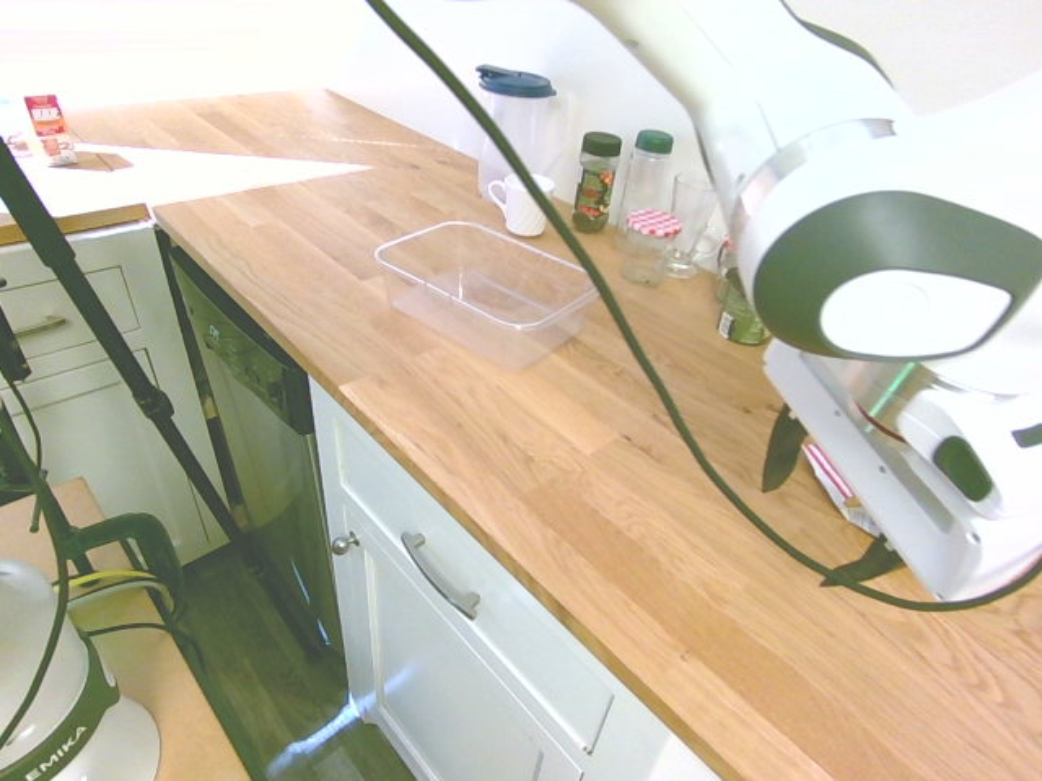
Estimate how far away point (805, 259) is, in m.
0.254
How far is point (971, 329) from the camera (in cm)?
26.1
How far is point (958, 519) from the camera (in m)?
0.340
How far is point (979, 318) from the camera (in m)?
0.256
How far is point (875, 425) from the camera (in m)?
0.364
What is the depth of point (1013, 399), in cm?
30.6
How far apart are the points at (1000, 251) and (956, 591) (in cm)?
19.8
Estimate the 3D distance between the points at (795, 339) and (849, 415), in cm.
15.1
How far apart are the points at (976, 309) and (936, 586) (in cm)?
18.4
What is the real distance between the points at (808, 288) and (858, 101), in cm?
9.4
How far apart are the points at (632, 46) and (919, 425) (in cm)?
23.8
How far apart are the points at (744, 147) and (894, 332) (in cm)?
11.4
